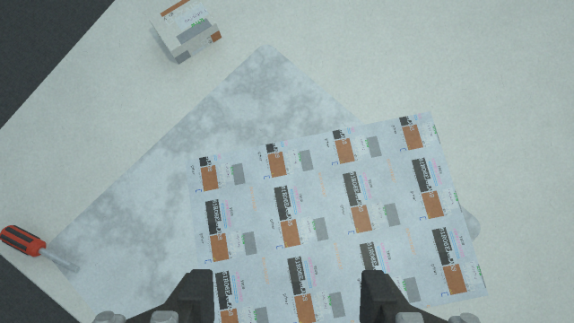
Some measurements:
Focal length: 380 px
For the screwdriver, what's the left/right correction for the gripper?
28.0 cm left
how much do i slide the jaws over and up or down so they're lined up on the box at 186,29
12.3 cm left and 12.4 cm up
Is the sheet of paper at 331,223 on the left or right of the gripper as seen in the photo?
right
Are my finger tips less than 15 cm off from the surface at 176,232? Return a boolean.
false
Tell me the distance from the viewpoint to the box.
46.2 cm
